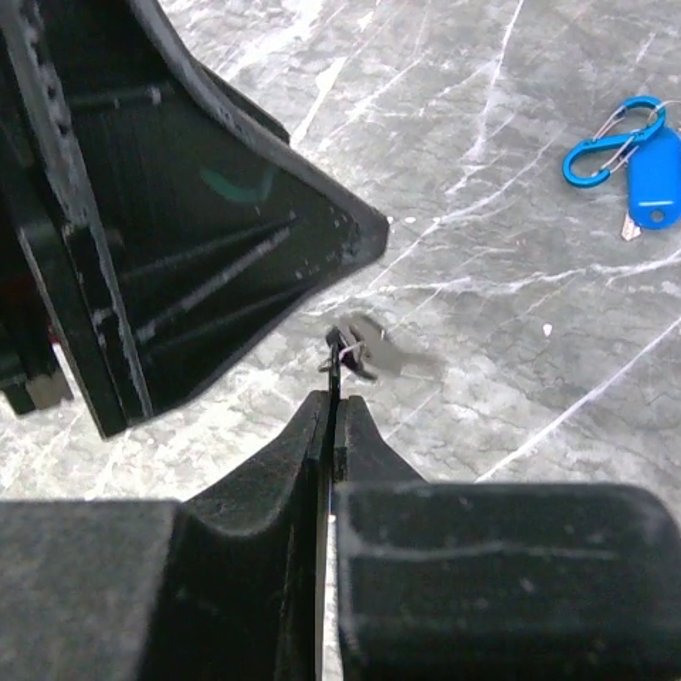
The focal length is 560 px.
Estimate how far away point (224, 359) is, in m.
0.124
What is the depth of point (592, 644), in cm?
2.9
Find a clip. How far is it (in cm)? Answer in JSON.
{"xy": [624, 142], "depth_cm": 24.6}
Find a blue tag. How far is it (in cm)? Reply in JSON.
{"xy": [656, 163], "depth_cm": 24.5}
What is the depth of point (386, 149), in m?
0.286
